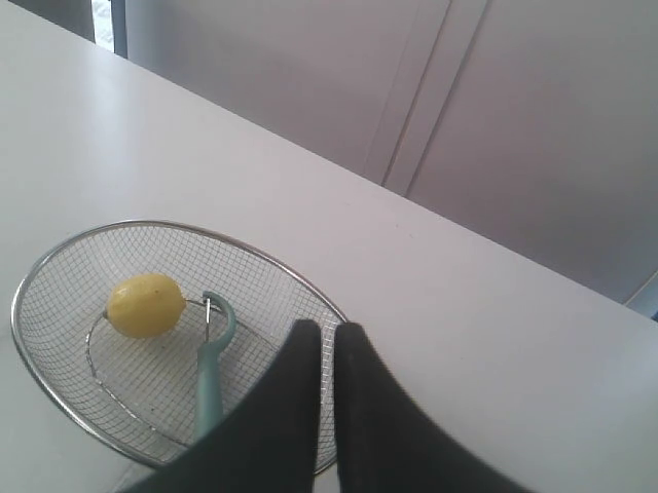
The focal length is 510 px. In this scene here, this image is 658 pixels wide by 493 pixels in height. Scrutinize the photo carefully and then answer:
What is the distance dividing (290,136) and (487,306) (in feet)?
2.687

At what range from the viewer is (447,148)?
3.557ft

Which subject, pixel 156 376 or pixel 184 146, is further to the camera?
pixel 184 146

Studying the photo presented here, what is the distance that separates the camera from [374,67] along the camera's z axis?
1.067m

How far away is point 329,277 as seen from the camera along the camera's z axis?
1.929 feet

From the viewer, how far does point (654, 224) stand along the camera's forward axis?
3.096 feet

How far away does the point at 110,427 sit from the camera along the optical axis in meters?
0.369

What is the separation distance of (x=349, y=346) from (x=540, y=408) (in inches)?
19.37

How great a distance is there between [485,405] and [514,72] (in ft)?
2.124

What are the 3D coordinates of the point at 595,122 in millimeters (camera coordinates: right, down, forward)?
(474, -181, 903)

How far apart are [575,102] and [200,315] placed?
75.3cm

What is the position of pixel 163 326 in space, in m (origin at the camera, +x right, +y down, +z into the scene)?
(-0.144, 0.089, 0.450)

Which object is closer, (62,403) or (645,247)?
(62,403)

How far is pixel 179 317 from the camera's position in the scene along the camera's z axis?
472 mm

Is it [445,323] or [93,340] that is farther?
[445,323]

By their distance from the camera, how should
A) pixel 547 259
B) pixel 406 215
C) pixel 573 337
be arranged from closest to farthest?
pixel 573 337
pixel 406 215
pixel 547 259

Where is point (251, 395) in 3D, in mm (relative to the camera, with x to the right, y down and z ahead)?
(-13, 28, 84)

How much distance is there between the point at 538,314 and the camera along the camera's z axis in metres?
0.613

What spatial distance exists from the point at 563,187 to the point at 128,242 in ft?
2.716

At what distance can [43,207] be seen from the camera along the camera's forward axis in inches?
22.82

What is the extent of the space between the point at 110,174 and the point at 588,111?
0.788 metres

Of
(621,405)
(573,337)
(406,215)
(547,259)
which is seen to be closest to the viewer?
(621,405)

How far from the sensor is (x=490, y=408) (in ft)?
1.654
